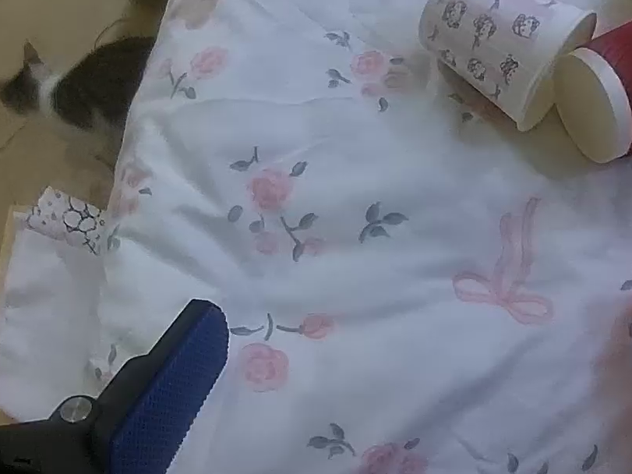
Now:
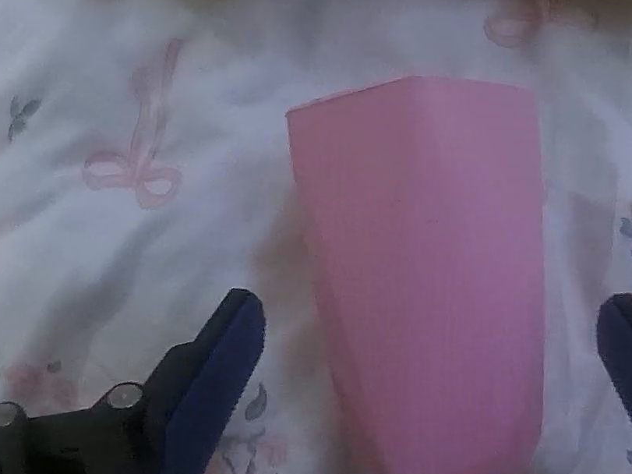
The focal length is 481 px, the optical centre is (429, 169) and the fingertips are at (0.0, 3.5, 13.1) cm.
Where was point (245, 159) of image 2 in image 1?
[592, 297]
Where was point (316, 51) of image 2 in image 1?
[628, 226]
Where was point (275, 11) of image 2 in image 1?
[601, 191]
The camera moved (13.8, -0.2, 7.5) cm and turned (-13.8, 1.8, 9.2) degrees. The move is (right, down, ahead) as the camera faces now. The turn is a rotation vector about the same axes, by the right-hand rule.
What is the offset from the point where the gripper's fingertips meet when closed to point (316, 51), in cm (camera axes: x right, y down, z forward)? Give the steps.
Same point in image 1: (628, 226)
Lens distortion: too large to triangulate
Depth by eye ≈ 16.4 cm
Right of the camera ≈ -4.0 cm
Down from the camera ≈ -4.2 cm
From the fingertips = (right, down, depth) - fingertips = (-4.0, -4.2, 16.4) - (0.0, 3.5, 13.1) = (-4.0, -7.7, 3.3) cm
Is that point where the fingertips would close? no
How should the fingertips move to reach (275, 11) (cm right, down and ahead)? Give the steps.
Same point in image 1: (601, 191)
Lens distortion: too large to triangulate
Depth by eye ≈ 16.5 cm
Right of the camera ≈ -5.7 cm
Down from the camera ≈ -5.8 cm
From the fingertips = (right, down, depth) - fingertips = (-5.7, -5.8, 16.5) - (0.0, 3.5, 13.1) = (-5.7, -9.3, 3.4) cm
Is that point where the fingertips would close? no
